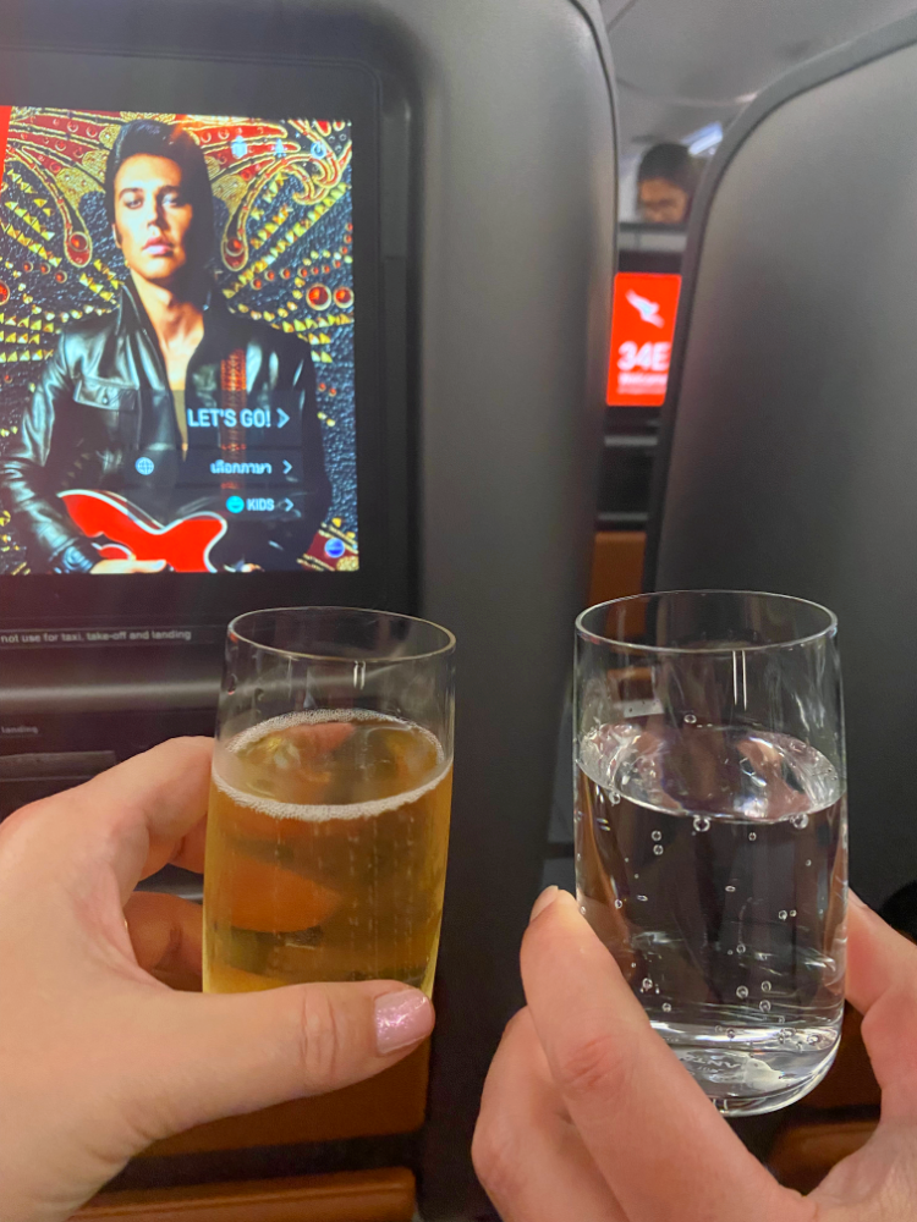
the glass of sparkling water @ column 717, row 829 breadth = 5.7 centimeters
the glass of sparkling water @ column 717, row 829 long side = 11.0 centimeters
